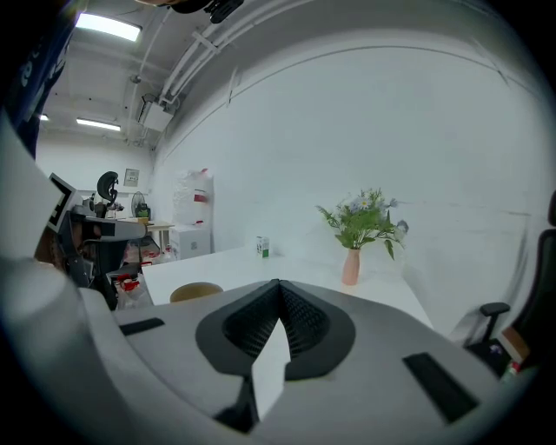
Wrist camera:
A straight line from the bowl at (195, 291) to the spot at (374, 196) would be 20.3 inches long.
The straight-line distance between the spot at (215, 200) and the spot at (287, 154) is 29.5 inches.
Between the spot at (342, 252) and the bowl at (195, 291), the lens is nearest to the bowl at (195, 291).
